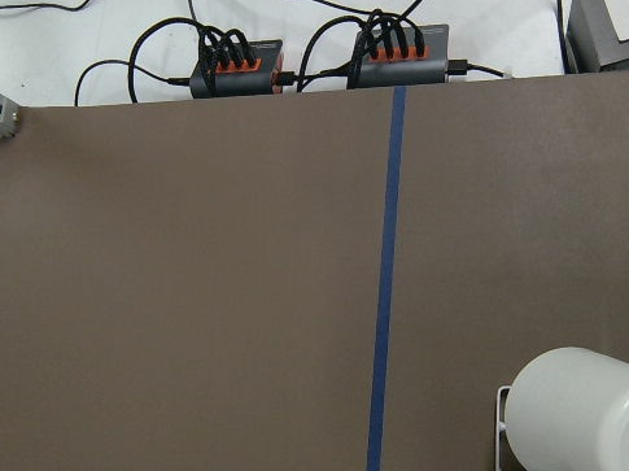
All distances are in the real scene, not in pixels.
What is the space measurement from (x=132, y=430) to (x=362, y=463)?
19.1 centimetres

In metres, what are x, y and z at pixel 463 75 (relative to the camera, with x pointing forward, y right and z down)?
(0.585, 0.145, -0.154)

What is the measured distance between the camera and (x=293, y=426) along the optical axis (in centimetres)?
44.5

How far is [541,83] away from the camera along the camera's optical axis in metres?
0.458

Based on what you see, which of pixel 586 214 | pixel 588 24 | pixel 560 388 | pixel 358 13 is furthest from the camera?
pixel 358 13

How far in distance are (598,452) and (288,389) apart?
0.253 m

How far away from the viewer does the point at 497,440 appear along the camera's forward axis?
39.8 cm

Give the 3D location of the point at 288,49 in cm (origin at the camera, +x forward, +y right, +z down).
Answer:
(65.6, -2.8, -19.9)

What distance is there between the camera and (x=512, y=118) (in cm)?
45.7

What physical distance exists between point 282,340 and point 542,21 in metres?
0.395

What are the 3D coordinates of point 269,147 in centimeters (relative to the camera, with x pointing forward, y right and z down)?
(51.4, -3.8, -7.5)

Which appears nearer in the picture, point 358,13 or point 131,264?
point 131,264

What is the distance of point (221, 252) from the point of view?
50.2 centimetres

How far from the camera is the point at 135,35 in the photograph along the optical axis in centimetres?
72.7

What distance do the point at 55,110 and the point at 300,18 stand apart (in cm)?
27.1

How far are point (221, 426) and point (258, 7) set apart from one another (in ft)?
1.509

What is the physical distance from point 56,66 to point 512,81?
1.825ft

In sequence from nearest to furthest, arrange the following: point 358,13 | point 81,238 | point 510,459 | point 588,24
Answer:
point 510,459, point 588,24, point 81,238, point 358,13

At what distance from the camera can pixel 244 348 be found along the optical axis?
0.473 meters

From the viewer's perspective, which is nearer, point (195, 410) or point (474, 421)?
point (474, 421)

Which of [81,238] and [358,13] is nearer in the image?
[81,238]

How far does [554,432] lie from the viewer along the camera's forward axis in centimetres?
27.2

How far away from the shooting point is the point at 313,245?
47.9 centimetres
